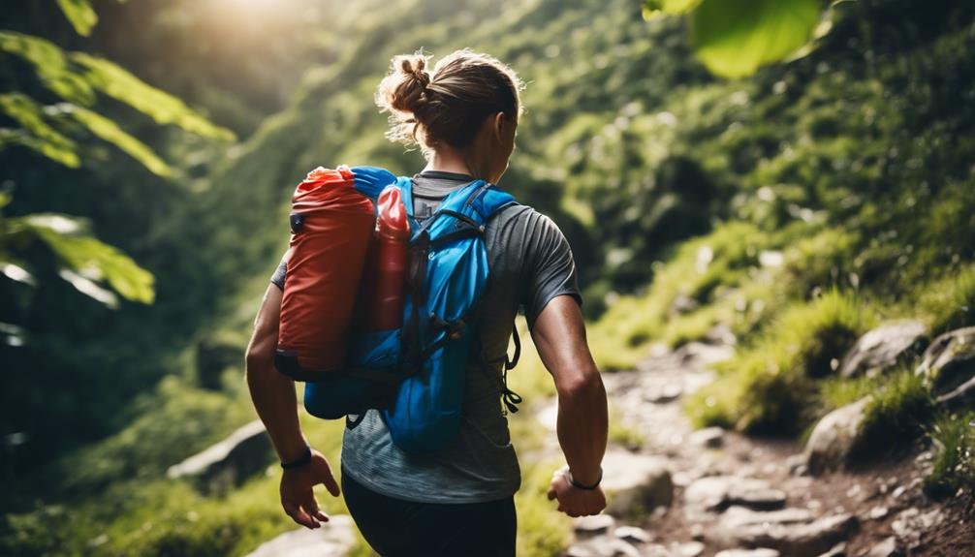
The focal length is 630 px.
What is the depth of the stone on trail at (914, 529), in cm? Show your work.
Opposite edges: (903, 541), (938, 508)
Physical size ≈ 22.4 cm
Size in the image = √((938 - 903)² + (541 - 508)²) = 48 px
Distance = focal length × physical size / size in the image = 630 × 22.4 / 48 = 294.0 cm
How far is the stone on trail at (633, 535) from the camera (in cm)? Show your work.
Opposite edges: (613, 532), (653, 537)
Physical size ≈ 23.5 cm
Size in the image = √((653 - 613)² + (537 - 532)²) = 40 px
Distance = focal length × physical size / size in the image = 630 × 23.5 / 40 = 370.1 cm
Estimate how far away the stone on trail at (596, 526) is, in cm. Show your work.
Opposite edges: (573, 528), (615, 521)
Physical size ≈ 25.8 cm
Size in the image = √((615 - 573)² + (528 - 521)²) = 43 px
Distance = focal length × physical size / size in the image = 630 × 25.8 / 43 = 378.0 cm
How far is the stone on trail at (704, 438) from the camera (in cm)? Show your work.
Opposite edges: (688, 437), (725, 437)
Physical size ≈ 26.6 cm
Size in the image = 725 - 688 = 37 px
Distance = focal length × physical size / size in the image = 630 × 26.6 / 37 = 452.9 cm
